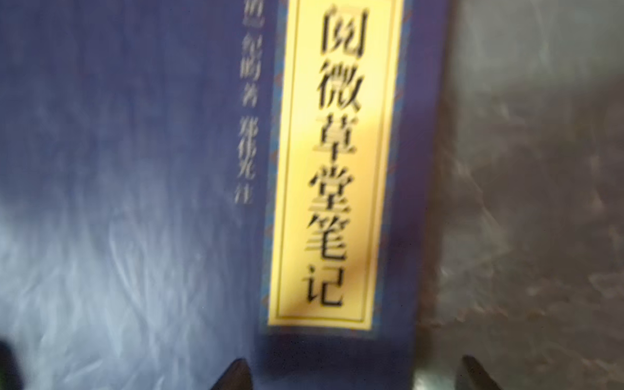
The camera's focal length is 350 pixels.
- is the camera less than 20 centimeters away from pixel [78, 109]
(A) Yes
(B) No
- A
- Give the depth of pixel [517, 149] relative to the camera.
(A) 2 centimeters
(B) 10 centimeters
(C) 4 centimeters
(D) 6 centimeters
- B
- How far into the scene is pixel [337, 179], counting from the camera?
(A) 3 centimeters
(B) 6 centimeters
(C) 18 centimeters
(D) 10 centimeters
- D
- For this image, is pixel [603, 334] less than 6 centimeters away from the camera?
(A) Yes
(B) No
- B
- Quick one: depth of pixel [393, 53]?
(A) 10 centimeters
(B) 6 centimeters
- A
